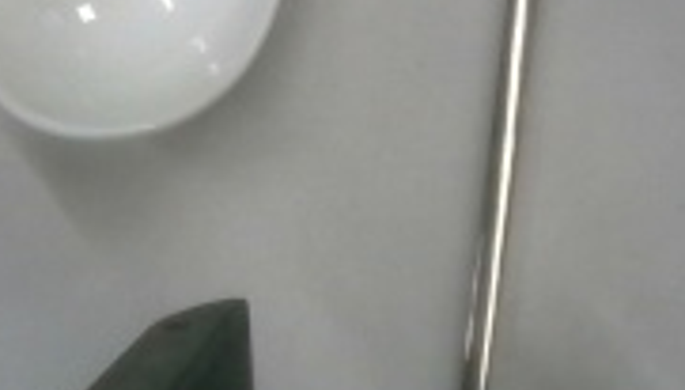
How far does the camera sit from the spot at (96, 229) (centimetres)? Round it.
15
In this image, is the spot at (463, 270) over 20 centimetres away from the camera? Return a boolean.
false
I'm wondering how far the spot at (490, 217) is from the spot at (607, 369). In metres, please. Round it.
0.03
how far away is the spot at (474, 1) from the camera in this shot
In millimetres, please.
150
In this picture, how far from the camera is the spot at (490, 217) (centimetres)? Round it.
14
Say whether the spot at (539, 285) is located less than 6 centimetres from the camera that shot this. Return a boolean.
false
